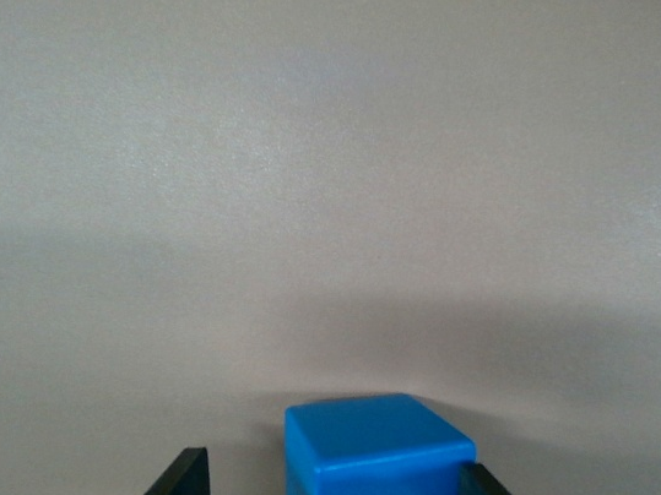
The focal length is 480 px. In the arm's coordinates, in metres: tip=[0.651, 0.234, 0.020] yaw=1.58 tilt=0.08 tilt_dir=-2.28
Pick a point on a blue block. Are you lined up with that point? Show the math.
Blue block: pixel (373, 462)
Where the gripper would land: (341, 466)
Gap right in the image ≈ 0.012 m
Gap up in the image ≈ 0.015 m
Image right, in the arm's axes = (cos(yaw), sin(yaw)) = (cos(1.58), sin(1.58)) = (-0.009, 1.000)
Image up, in the arm's axes = (-sin(yaw), cos(yaw)) = (-1.000, -0.009)
Move = gap right × image right + gap up × image up = 0.012 × (-0.009, 1.000) + 0.015 × (-1.000, -0.009) = (-0.015, 0.012) m
New position = tip + move = (0.651, 0.234) + (-0.015, 0.012) = (0.636, 0.246) m
Length of the move = √((-0.015)² + 0.012²) = 0.019 m
Lined up (within 0.02 m)? 0.019 < 0.02, so yes
